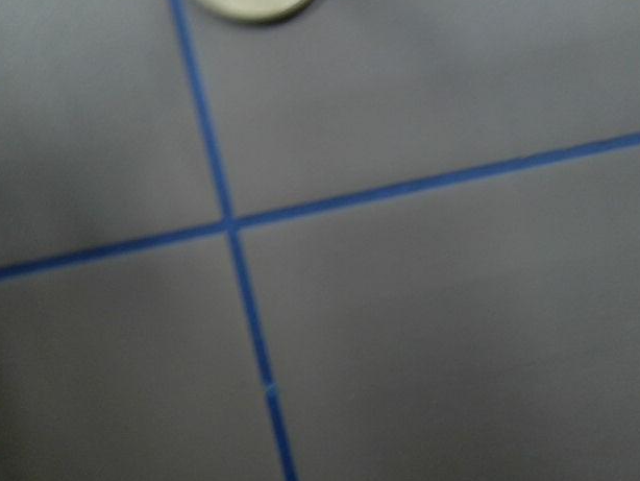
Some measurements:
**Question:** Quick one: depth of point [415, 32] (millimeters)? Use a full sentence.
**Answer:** Relative to the camera, point [415, 32] sits at a depth of 368 millimeters.

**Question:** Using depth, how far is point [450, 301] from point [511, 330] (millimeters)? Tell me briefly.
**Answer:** The distance from point [450, 301] to point [511, 330] is 53 millimeters.

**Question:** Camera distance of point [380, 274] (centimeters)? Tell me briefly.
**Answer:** The distance from the camera to point [380, 274] is 37.9 centimeters.

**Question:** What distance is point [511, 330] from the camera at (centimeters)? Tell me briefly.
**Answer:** The range from the camera to point [511, 330] is 38.1 centimeters.

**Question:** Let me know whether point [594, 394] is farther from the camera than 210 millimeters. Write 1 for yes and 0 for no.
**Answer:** 1

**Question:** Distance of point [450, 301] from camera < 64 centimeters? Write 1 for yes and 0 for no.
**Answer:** 1

